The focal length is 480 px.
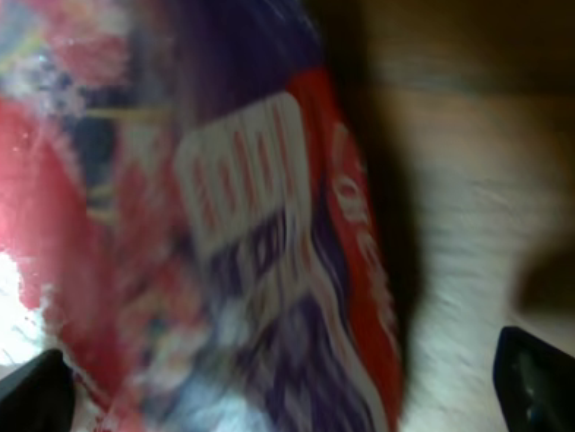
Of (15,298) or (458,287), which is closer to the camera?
(15,298)

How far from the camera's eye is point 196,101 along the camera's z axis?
0.230 feet

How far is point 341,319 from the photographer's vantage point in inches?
3.53

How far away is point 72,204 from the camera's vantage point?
0.231 feet

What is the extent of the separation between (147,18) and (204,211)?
0.097ft

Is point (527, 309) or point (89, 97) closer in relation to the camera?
point (89, 97)

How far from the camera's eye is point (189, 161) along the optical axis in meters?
0.07

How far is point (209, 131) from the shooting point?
0.234ft

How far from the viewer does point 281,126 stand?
0.256ft

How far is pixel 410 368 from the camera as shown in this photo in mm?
117

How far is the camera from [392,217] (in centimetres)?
10.4

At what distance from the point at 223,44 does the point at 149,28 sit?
0.036 ft

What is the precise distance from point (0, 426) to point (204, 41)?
67mm

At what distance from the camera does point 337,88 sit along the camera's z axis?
0.10 meters

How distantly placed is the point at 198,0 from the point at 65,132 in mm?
28

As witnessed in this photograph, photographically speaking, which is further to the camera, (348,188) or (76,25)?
(348,188)

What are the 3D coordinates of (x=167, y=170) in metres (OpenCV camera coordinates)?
(-0.018, -0.007, 0.070)

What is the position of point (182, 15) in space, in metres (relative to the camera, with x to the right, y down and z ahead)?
(-0.016, -0.030, 0.069)

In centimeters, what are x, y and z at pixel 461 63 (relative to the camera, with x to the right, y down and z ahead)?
(3.2, -2.8, 8.8)

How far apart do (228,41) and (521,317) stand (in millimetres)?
81
